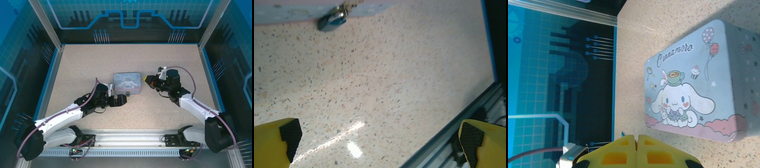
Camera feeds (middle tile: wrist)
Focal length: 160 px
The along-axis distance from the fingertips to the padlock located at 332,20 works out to 10.2cm.
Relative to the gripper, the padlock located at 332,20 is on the left.
